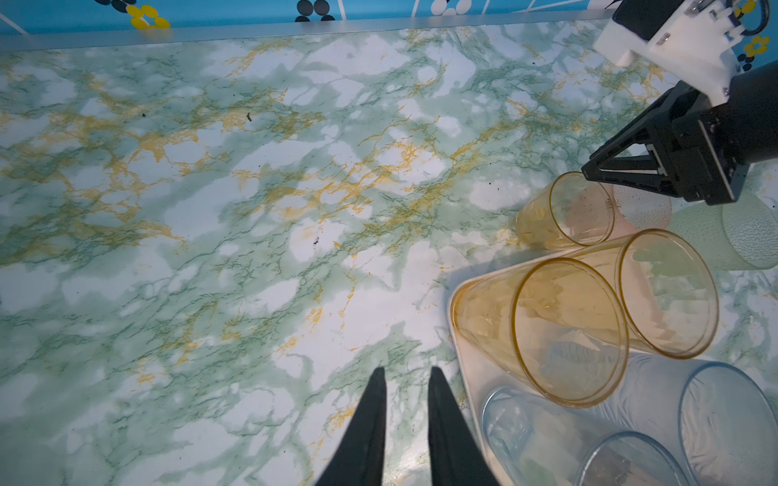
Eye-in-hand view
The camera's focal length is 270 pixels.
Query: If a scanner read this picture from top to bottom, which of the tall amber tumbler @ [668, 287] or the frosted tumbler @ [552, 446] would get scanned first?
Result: the tall amber tumbler
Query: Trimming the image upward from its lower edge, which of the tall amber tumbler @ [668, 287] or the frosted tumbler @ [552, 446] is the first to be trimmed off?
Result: the frosted tumbler
